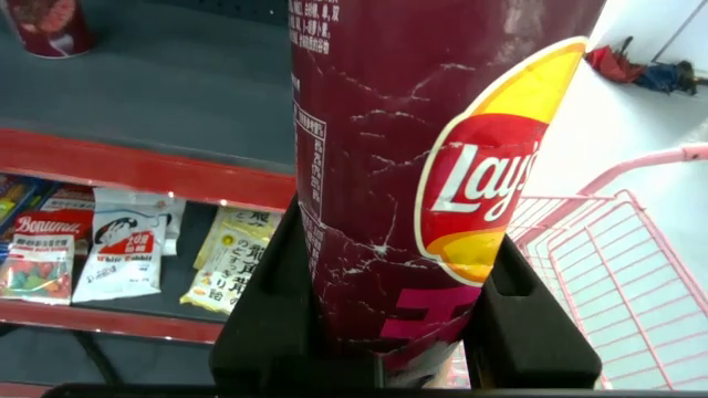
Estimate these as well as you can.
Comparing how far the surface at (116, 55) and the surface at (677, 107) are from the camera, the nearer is the surface at (116, 55).
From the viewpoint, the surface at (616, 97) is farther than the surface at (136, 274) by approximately 2079 mm.
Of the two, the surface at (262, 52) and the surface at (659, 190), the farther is the surface at (659, 190).
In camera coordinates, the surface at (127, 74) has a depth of 394 mm.
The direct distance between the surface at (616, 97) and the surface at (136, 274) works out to 3309 mm.
